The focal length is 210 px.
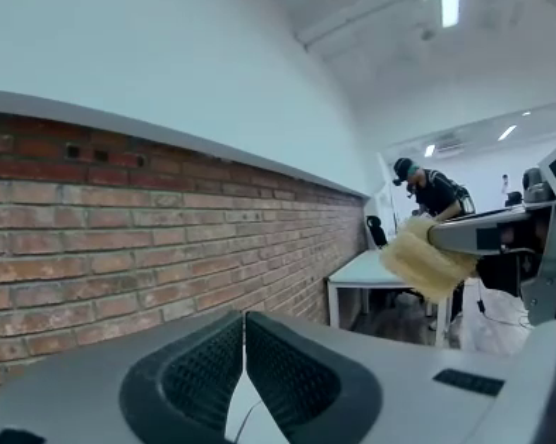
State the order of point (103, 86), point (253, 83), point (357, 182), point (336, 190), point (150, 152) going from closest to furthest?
point (103, 86), point (150, 152), point (253, 83), point (336, 190), point (357, 182)

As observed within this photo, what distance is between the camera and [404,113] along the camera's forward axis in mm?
2824

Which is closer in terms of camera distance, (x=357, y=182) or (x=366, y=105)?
(x=357, y=182)

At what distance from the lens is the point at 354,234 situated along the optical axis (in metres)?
2.459

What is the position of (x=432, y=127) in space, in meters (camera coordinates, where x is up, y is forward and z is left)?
(1.314, 2.674, -2.292)

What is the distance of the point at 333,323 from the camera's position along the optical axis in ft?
4.955

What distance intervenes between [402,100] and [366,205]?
5.544 ft

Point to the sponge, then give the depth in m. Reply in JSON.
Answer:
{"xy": [418, 260], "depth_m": 0.218}

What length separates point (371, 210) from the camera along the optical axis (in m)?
3.067

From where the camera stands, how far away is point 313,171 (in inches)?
50.31

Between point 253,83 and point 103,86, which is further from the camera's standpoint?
point 253,83

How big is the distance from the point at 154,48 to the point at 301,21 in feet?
6.433

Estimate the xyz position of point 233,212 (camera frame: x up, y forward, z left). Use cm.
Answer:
(3.9, 84.4, 17.8)

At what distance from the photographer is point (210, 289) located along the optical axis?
0.703 metres

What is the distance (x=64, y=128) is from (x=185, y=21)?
57.8cm

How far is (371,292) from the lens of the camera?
106.13 inches

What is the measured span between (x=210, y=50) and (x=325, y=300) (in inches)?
63.92

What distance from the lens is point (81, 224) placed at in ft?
1.253
